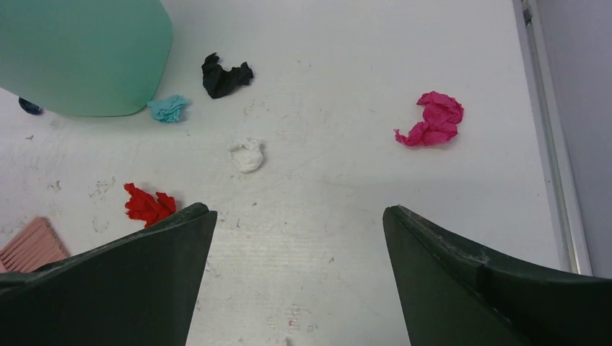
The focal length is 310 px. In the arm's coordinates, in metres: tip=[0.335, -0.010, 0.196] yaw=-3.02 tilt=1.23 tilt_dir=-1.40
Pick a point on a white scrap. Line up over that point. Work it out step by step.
White scrap: at (247, 154)
Where the gripper would land: (327, 252)
Offset right in the picture ≈ -0.090 m
Offset up in the picture ≈ 0.113 m
Picture right, in the arm's axes = (cos(yaw), sin(yaw)) = (cos(-3.02), sin(-3.02)) = (-0.993, -0.121)
Picture up, in the arm's axes = (-sin(yaw), cos(yaw)) = (0.121, -0.993)
Move = offset right * picture right + offset up * picture up = -0.090 * (-0.993, -0.121) + 0.113 * (0.121, -0.993) = (0.103, -0.101) m
New position = tip + move = (0.335, -0.010) + (0.103, -0.101) = (0.438, -0.111) m
Length of the move = sqrt(0.103^2 + (-0.101)^2) = 0.144 m
Lined up before the move (within 0.02 m)? 0.144 >= 0.02, so no
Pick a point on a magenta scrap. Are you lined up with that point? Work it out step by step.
Magenta scrap: at (434, 118)
Where the gripper would land: (327, 252)
Offset right in the picture ≈ 0.125 m
Offset up in the picture ≈ 0.143 m
Picture right, in the arm's axes = (cos(yaw), sin(yaw)) = (cos(-3.02), sin(-3.02)) = (-0.993, -0.121)
Picture up, in the arm's axes = (-sin(yaw), cos(yaw)) = (0.121, -0.993)
Move = offset right * picture right + offset up * picture up = 0.125 * (-0.993, -0.121) + 0.143 * (0.121, -0.993) = (-0.107, -0.157) m
New position = tip + move = (0.335, -0.010) + (-0.107, -0.157) = (0.228, -0.167) m
Length of the move = sqrt((-0.107)^2 + (-0.157)^2) = 0.190 m
Lined up (within 0.02 m)? 0.190 >= 0.02, so no
